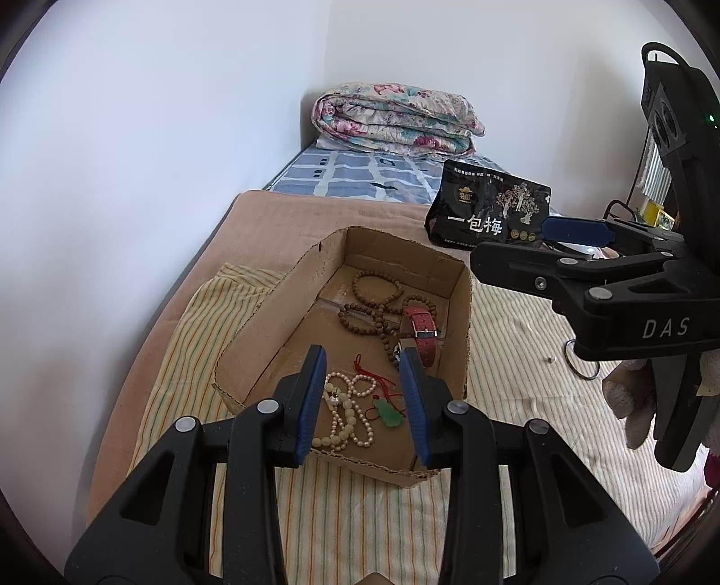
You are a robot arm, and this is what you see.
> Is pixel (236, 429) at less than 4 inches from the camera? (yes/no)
yes
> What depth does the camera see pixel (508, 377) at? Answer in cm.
26.5 centimeters
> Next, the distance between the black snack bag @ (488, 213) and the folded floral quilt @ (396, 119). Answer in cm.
79.8 centimeters
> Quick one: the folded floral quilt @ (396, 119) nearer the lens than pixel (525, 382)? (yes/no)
no
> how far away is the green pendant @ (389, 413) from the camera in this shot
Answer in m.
0.219 meters
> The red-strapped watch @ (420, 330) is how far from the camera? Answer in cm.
23.5 centimeters
